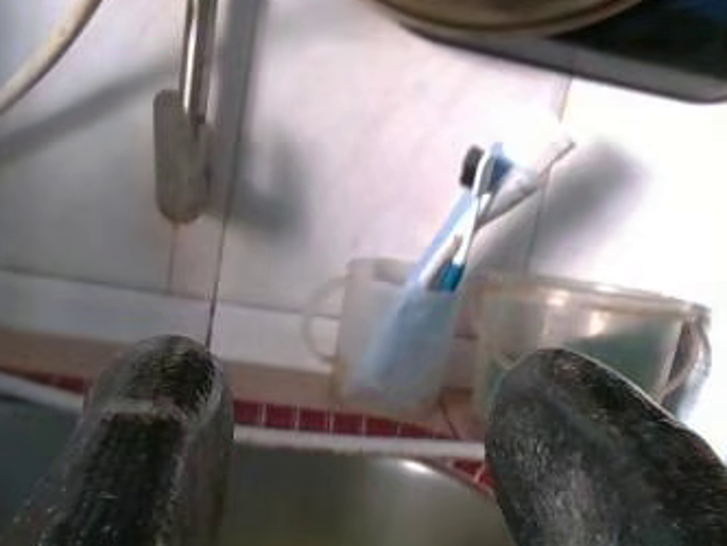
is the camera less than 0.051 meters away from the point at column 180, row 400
no
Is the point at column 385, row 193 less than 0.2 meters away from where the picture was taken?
no
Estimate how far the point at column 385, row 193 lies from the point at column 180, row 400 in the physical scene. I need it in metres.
0.460
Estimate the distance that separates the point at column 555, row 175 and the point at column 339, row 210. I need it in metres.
0.134
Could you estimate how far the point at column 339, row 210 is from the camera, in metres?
0.535
